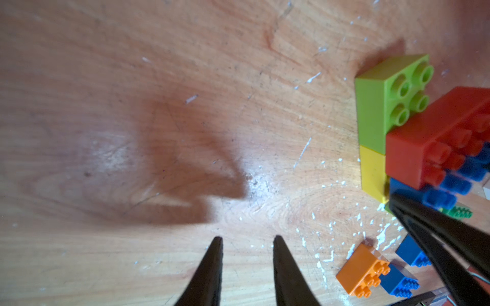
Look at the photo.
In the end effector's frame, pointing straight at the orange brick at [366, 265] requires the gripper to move down.
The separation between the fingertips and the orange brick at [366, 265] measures 16 centimeters.
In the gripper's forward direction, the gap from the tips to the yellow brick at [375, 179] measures 5 centimeters.
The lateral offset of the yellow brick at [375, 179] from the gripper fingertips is 10 centimeters right.
